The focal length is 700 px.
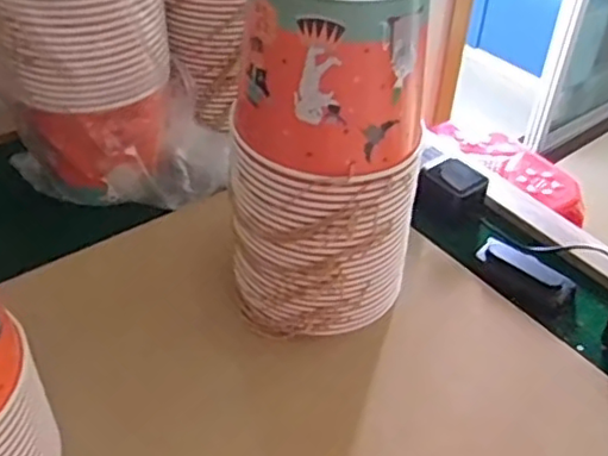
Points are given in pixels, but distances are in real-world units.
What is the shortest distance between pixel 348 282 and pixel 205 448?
0.599ft

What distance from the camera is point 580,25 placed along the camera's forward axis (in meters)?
2.104

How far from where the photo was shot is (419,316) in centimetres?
64.7

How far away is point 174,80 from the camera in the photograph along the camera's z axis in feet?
2.609

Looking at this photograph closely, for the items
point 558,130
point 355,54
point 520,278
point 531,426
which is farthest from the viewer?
point 558,130

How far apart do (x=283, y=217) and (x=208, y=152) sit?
0.281 m

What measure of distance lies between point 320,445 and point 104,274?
1.016 ft

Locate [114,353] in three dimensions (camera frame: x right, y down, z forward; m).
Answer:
(-0.180, 0.120, 0.676)

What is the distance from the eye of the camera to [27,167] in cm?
83.4

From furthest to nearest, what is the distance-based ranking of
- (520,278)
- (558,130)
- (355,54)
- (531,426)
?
(558,130) > (520,278) > (531,426) > (355,54)

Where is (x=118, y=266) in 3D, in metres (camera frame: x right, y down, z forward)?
(-0.195, 0.040, 0.747)

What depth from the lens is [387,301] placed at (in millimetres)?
666

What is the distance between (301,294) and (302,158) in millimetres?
143

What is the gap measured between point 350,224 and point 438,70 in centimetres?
108.4

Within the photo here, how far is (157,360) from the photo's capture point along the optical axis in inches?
26.15

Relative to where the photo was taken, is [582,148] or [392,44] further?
[582,148]

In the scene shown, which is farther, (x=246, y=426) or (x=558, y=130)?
(x=558, y=130)

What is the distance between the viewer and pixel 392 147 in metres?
0.534

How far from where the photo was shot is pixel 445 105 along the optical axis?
1.597 m

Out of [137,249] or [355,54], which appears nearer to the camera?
[355,54]

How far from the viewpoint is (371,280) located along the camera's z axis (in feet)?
2.014

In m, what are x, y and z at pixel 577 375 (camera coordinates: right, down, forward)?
(0.245, 0.132, 0.616)

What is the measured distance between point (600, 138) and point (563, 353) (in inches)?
83.38
